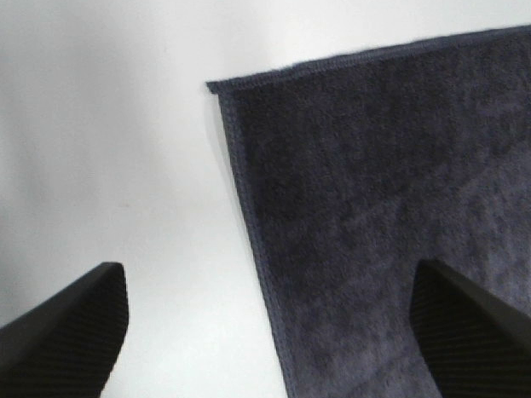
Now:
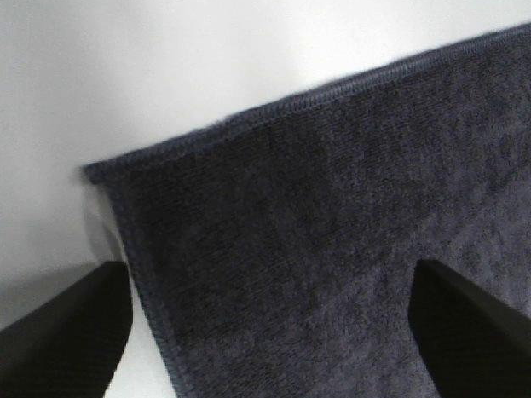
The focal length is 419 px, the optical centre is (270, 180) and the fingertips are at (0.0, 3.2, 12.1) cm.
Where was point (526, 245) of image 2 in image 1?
[526, 208]
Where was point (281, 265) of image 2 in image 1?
[327, 178]
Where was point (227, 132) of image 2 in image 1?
[294, 73]
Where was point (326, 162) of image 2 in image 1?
[361, 107]
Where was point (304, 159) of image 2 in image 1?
[345, 102]
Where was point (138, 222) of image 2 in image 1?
[238, 122]
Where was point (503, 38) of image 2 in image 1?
[501, 34]
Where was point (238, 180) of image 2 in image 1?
[300, 107]
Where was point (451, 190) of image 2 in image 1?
[459, 147]
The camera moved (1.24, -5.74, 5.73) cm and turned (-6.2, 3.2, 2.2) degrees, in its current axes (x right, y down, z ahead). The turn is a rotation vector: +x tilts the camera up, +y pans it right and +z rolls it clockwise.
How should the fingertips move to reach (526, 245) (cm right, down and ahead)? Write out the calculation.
Match in image 1: (526, 208)
Lens distortion: small
With the camera's turn undone = (526, 208) rotated by (6.2, -3.2, -2.2) degrees = (495, 153)
Disparity in y = 153 - 245 = -92 px
Pixels from centre = 153 - 180 = -27 px
Depth = (focal length * move down - pixels from centre * move ahead) / disparity = (419 * (-5.74) - (-27) * 5.73) / (-92) = (-2405.06 - (-154.71)) / (-92) = -2250.35 / (-92) = 24.5 cm
Right of the camera ≈ 14.7 cm
Down from the camera ≈ 3.8 cm
From the fingertips = (right, down, depth) - fingertips = (14.7, 3.8, 24.5) - (0.0, 3.2, 12.1) = (14.7, 0.6, 12.4) cm
Between the fingers? no
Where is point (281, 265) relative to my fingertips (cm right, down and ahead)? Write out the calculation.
Match in image 1: (327, 178)
Lens distortion: small
With the camera's turn undone = (327, 178) rotated by (6.2, -3.2, -2.2) degrees = (303, 131)
Disparity in y = 131 - 265 = -134 px
Pixels from centre = 131 - 180 = -49 px
Depth = (focal length * move down - pixels from centre * move ahead) / disparity = (419 * (-5.74) - (-49) * 5.73) / (-134) = (-2405.06 - (-280.77)) / (-134) = -2124.29 / (-134) = 15.9 cm
Right of the camera = (x - centre x) * depth / focal length = (281 - 270) * 15.9 / 419 = 0.4 cm
Down from the camera = (y - centre y) * depth / focal length = (265 - 180) * 15.9 / 419 = 3.2 cm
From the fingertips = (right, down, depth) - fingertips = (0.4, 3.2, 15.9) - (0.0, 3.2, 12.1) = (0.4, 0.0, 3.8) cm
Between the fingers? no
